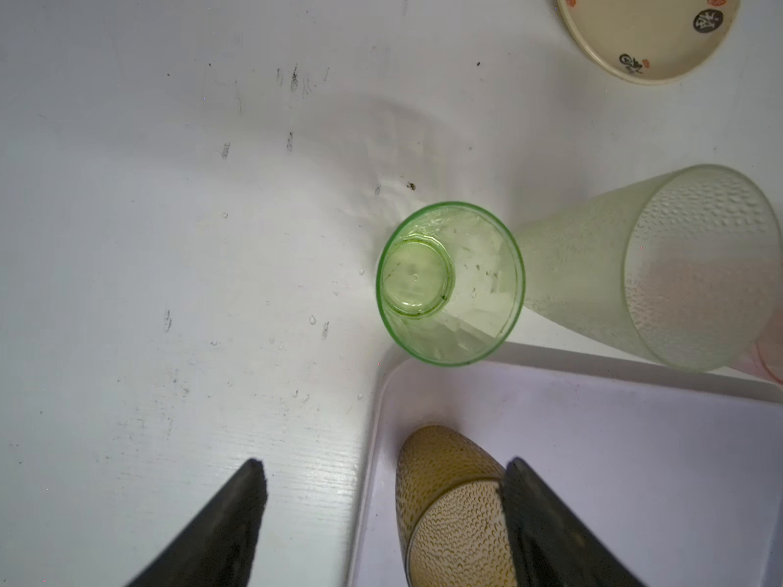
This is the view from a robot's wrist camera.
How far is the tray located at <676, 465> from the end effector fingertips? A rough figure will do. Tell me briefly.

About 31 centimetres straight-line.

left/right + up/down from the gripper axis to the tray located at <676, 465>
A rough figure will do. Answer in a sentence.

It's 24 centimetres right and 16 centimetres down.

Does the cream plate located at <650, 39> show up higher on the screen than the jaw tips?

Yes.

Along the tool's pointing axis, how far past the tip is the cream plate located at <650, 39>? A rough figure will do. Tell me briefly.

Approximately 23 centimetres.

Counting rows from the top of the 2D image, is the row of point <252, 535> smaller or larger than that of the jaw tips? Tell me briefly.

The row number is larger for point <252, 535>.

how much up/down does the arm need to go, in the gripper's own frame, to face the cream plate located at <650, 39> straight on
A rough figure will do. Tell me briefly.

Approximately 13 centimetres up.

